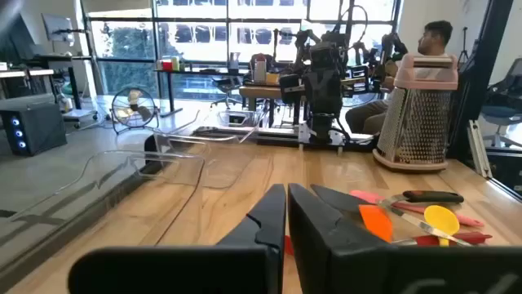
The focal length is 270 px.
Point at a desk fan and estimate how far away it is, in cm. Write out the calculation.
Position in the image: (134, 110)
Edge pixels: (112, 112), (155, 105)
Span in the image = sqrt((155 - 112)**2 + (112 - 105)**2) = 44 px
Actual span ~ 64.6 cm
Depth = focal length * actual span / span in the image = 270 * 64.6 / 44 = 396.4 cm
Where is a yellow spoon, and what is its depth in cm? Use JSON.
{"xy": [439, 216], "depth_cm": 38.5}
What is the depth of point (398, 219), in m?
0.434
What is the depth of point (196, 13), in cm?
412.9
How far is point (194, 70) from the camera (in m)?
4.375
